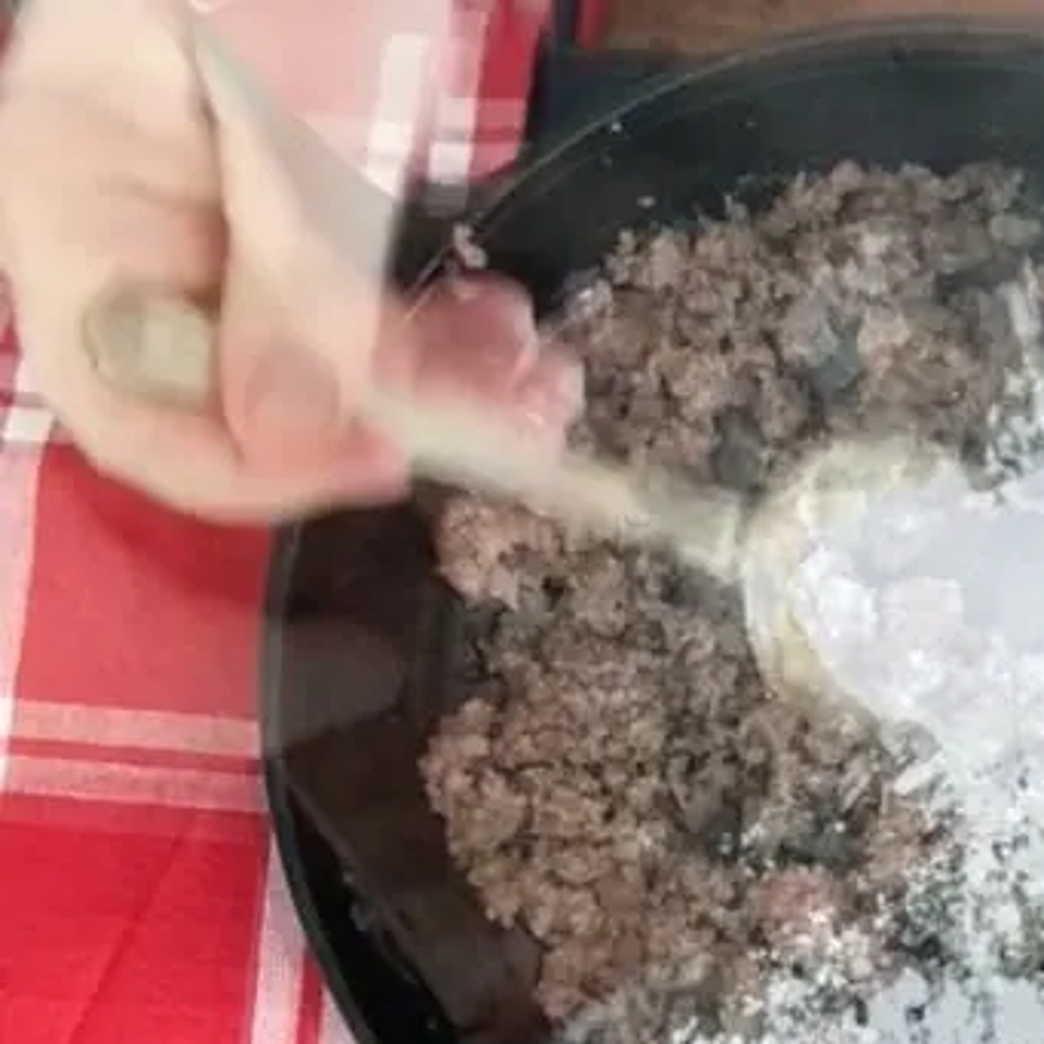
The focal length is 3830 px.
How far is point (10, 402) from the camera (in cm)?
83.4
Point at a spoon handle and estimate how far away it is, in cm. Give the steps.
Position in the image: (439, 442)
Opposite edges: (84, 326), (739, 540)
Apparent span = √((739 − 84)² + (540 − 326)²) = 689 px
Actual span ≈ 14.6 cm
Distance = focal length × actual span ÷ apparent span = 3830 × 14.6 ÷ 689 = 81.2 cm
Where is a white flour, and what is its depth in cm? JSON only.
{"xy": [1024, 782], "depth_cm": 81.6}
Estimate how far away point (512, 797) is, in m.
0.814
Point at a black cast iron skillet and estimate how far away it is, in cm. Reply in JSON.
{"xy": [485, 972], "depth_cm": 81.4}
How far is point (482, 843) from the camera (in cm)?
81.3
